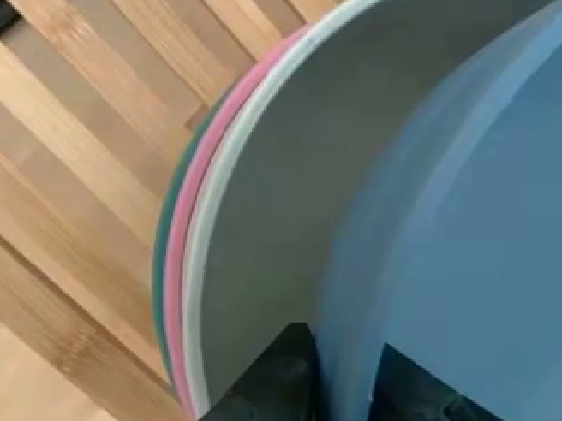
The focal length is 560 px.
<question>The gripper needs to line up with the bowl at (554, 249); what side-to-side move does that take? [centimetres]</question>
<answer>5.7 cm to the right</answer>
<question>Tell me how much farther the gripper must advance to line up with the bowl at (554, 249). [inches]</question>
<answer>about 1.3 in</answer>
